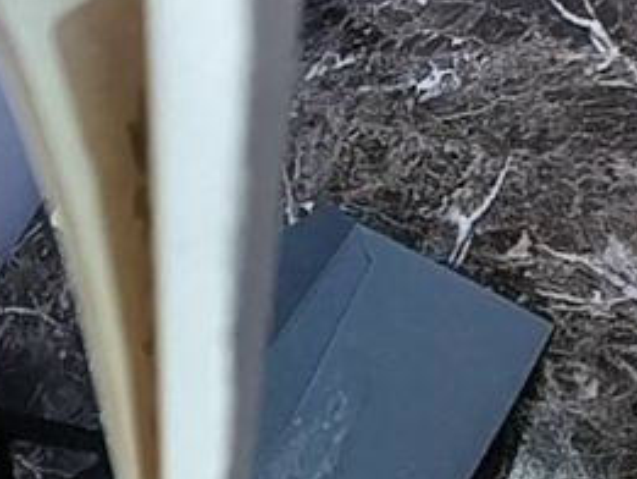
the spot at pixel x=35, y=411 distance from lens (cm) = 59.8
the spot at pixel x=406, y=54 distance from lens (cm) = 55.8
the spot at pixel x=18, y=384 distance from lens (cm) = 63.3
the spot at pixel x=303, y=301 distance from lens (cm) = 40.6
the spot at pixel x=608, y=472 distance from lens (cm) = 33.2
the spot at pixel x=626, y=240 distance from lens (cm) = 38.6
